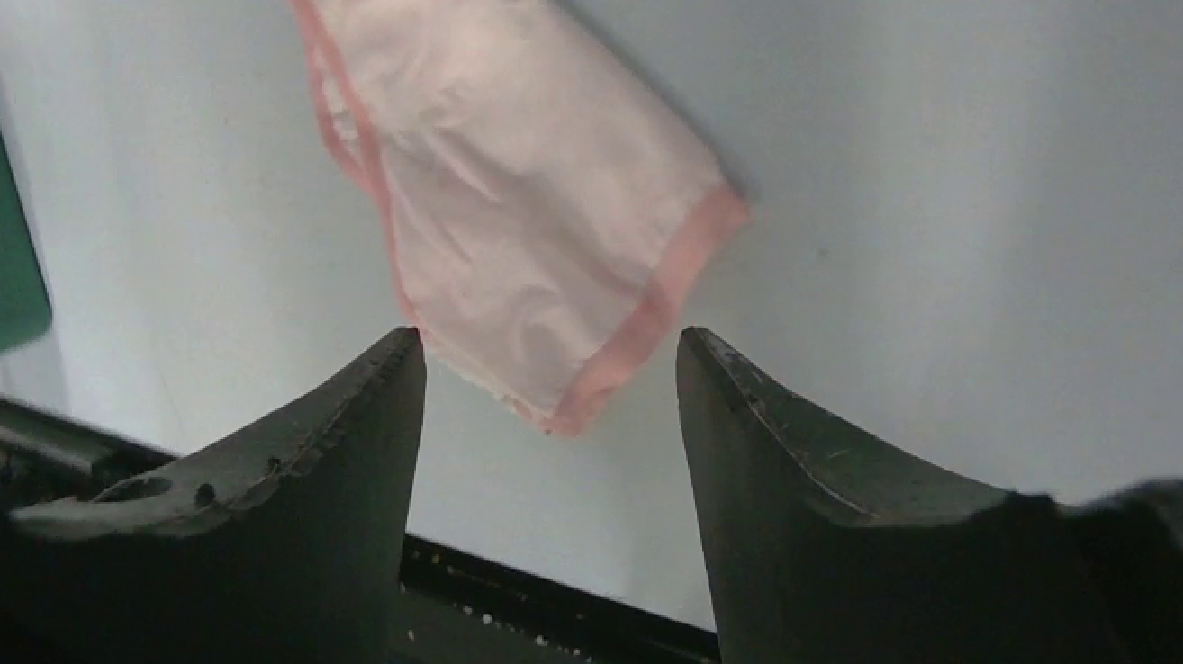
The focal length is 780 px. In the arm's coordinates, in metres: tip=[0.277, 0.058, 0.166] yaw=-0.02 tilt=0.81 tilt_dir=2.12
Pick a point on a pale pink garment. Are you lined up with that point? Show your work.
Pale pink garment: at (560, 207)
Spot straight below the gripper: (765, 216)
Offset right in the image ≈ -0.084 m
Offset up in the image ≈ -0.004 m
Image right, in the arm's axes = (cos(yaw), sin(yaw)) = (cos(-0.02), sin(-0.02)) = (1.000, -0.020)
Image up, in the arm's axes = (-sin(yaw), cos(yaw)) = (0.020, 1.000)
Move = offset right × image right + offset up × image up = -0.084 × (1.000, -0.020) + (-0.004) × (0.020, 1.000) = (-0.084, -0.002) m
New position = tip + move = (0.277, 0.058) + (-0.084, -0.002) = (0.193, 0.056) m
Length of the move = √((-0.084)² + (-0.002)²) = 0.084 m
Lined up (within 0.02 m)? 0.084 ≥ 0.02, so no
